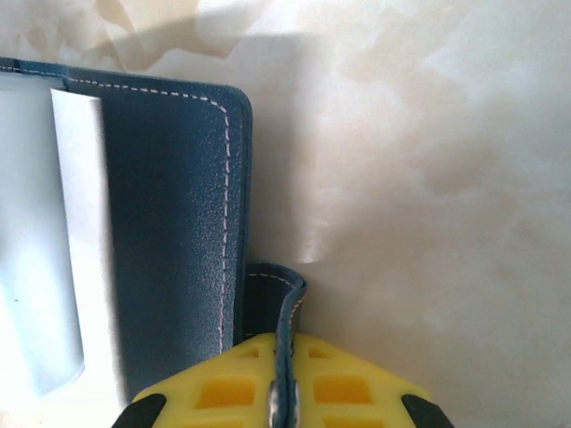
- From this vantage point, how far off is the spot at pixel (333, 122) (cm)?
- Maybe 7.4 cm.
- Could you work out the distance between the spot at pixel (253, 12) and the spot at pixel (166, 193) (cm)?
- About 4.4 cm, straight-line.
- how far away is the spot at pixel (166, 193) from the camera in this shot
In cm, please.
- Approximately 8.5 cm.
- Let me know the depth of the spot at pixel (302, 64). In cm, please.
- The depth is 7.4 cm.
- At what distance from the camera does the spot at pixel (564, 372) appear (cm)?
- That's 6.4 cm.
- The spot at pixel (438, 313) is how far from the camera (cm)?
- It's roughly 7.2 cm from the lens.
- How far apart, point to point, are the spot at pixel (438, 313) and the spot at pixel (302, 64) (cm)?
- Close to 5.7 cm.
